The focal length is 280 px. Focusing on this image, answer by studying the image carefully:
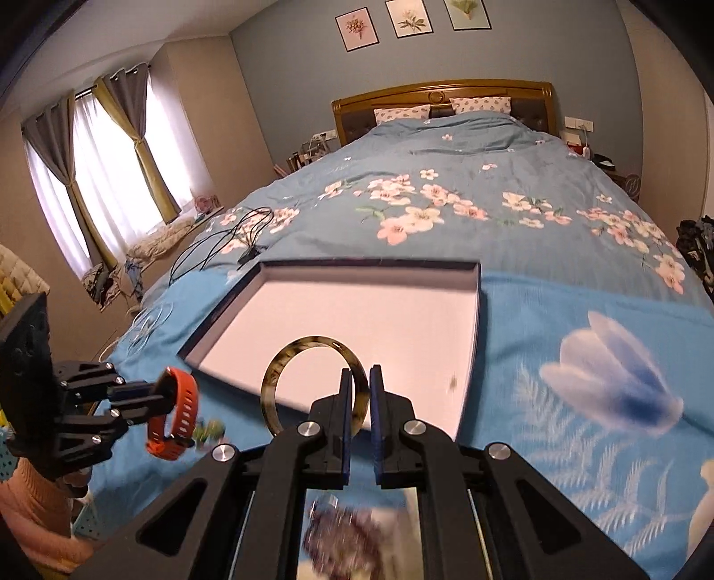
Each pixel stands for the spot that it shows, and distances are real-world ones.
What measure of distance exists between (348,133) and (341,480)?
2505mm

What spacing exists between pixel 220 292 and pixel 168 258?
6.433 ft

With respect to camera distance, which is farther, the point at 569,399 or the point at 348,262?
the point at 348,262

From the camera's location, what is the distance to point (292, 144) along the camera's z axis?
2391 millimetres

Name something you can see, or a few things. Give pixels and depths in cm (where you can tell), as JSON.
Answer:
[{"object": "tortoiseshell bangle", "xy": [277, 370]}, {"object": "watch", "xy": [176, 420], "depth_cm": 13.2}]

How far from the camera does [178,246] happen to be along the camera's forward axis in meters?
1.870

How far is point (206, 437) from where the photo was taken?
0.687 ft

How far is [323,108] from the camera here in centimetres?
200.2

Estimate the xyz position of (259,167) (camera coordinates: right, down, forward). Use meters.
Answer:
(-1.044, -1.501, 2.494)

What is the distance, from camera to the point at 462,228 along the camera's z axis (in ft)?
1.636

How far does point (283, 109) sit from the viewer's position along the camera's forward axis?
212.9 centimetres

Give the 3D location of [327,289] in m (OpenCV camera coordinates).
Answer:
(-0.038, -0.024, 0.335)

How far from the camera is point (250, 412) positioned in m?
0.224

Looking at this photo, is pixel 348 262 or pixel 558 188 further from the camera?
pixel 558 188

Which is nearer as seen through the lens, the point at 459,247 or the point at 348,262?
the point at 348,262

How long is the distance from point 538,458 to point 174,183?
9.689 ft

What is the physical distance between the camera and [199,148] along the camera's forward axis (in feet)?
5.998

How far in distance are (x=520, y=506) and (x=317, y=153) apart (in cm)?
274.2
